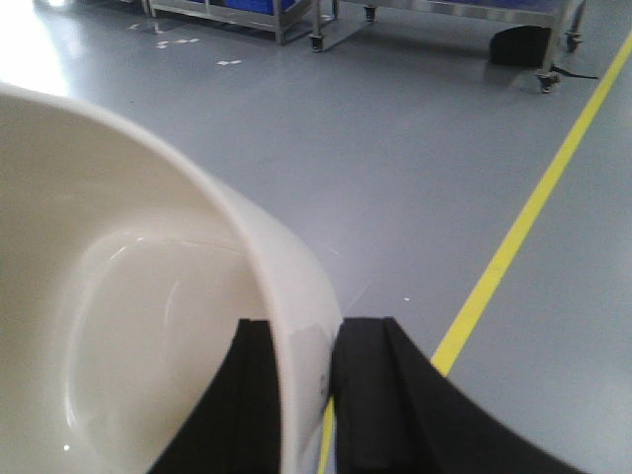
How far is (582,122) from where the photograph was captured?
85.54 inches

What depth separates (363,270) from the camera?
1525 mm

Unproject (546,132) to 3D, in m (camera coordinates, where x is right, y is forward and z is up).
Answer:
(1.009, 2.120, 0.374)

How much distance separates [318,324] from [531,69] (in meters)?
2.90

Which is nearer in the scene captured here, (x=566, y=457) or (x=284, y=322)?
(x=284, y=322)

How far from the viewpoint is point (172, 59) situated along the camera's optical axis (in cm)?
297.6

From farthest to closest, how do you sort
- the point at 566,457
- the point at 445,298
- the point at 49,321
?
the point at 445,298, the point at 566,457, the point at 49,321

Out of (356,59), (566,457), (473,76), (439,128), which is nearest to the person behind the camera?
(566,457)

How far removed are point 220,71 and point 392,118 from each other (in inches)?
43.74

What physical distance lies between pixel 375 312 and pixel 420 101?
1.38 metres

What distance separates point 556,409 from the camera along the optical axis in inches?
45.41

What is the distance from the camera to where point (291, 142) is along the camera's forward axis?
214.8 centimetres

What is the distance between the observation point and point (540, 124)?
2.18 m

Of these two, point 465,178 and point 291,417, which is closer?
point 291,417

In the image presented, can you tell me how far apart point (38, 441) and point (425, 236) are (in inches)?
60.74

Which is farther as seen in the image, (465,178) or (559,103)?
(559,103)

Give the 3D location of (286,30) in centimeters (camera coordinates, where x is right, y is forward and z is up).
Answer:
(-18.4, 332.1, 128.7)

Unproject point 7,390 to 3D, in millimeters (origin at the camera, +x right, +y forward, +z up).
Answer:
(-116, 185, -65)

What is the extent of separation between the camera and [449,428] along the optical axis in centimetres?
7.3

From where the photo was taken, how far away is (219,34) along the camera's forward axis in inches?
130.03

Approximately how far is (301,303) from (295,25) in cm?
353.6

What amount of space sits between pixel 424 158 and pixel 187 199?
1935 mm

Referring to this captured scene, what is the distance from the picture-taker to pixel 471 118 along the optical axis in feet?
7.40
